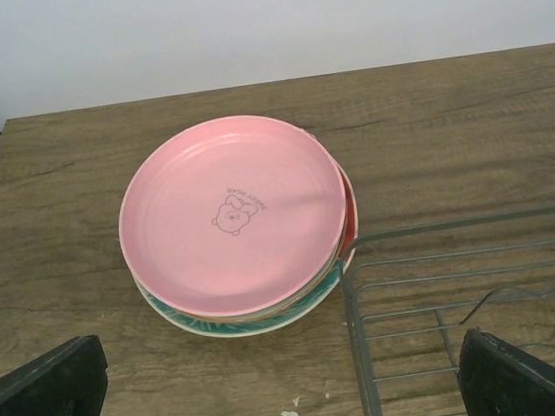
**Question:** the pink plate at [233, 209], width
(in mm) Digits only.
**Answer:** 197

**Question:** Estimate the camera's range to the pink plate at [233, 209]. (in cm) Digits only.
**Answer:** 35.5

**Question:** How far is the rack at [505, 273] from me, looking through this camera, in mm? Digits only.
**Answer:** 326

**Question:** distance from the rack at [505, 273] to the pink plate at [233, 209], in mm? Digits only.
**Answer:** 246

